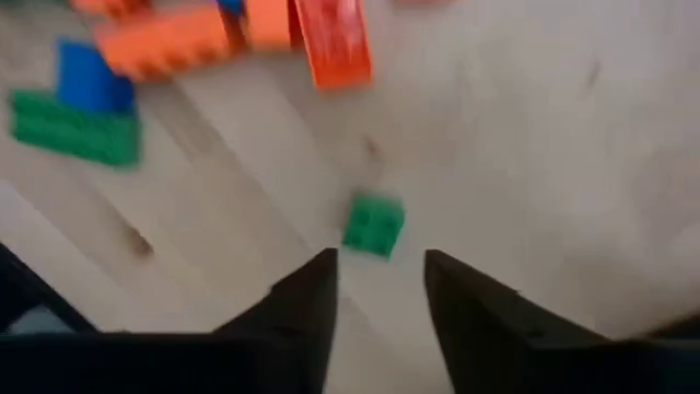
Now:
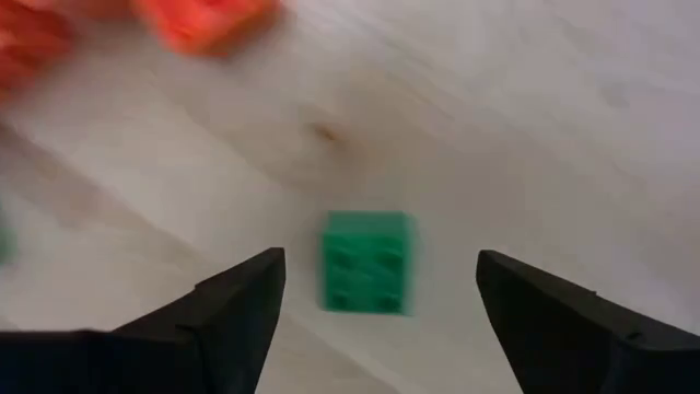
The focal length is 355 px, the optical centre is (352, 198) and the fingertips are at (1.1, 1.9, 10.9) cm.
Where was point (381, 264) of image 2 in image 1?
[383, 225]
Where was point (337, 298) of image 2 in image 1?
[356, 239]
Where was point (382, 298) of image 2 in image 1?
[379, 245]
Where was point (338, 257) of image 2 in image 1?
[359, 218]
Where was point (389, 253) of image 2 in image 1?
[392, 218]
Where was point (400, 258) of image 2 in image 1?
[394, 224]
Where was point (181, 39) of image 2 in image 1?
[317, 86]
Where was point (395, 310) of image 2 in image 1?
[385, 254]
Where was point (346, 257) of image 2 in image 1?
[364, 219]
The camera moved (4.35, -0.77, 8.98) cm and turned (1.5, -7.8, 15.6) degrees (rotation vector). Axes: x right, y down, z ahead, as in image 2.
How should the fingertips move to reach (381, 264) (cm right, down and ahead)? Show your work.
In image 1: (383, 225)
Lens distortion: small
Corrected for the turn = (383, 225) rotated by (-1.5, 7.8, -15.6) degrees = (440, 219)
Disparity in x = 440 - 381 = 59 px
Pixels from centre = 440 - 352 = 88 px
Depth = (focal length * move right - pixels from centre * move ahead) / disparity = (355 * 4.35 - 88 * 8.98) / 59 = (1544.25 - 790.24) / 59 = 754.01 / 59 = 12.8 cm
Right of the camera = (x - centre x) * depth / focal length = (381 - 352) * 12.8 / 355 = 1.0 cm
Down from the camera = (y - centre y) * depth / focal length = (264 - 198) * 12.8 / 355 = 2.4 cm
From the fingertips = (right, down, depth) - fingertips = (1.0, 2.4, 12.8) - (1.1, 1.9, 10.9) = (-0.1, 0.5, 1.9) cm
If I closed now, would that point be between the fingertips? maybe
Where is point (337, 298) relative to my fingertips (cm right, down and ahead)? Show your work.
In image 1: (356, 239)
Lens distortion: small
Corrected for the turn = (356, 239) rotated by (-1.5, 7.8, -15.6) degrees = (417, 240)
Disparity in x = 417 - 337 = 80 px
Pixels from centre = 417 - 352 = 65 px
Depth = (focal length * move right - pixels from centre * move ahead) / disparity = (355 * 4.35 - 65 * 8.98) / 80 = (1544.25 - 583.7) / 80 = 960.55 / 80 = 12.0 cm
Right of the camera = (x - centre x) * depth / focal length = (337 - 352) * 12.0 / 355 = -0.5 cm
Down from the camera = (y - centre y) * depth / focal length = (298 - 198) * 12.0 / 355 = 3.4 cm
From the fingertips = (right, down, depth) - fingertips = (-0.5, 3.4, 12.0) - (1.1, 1.9, 10.9) = (-1.6, 1.5, 1.1) cm
If I closed now, would that point be between the fingertips? maybe
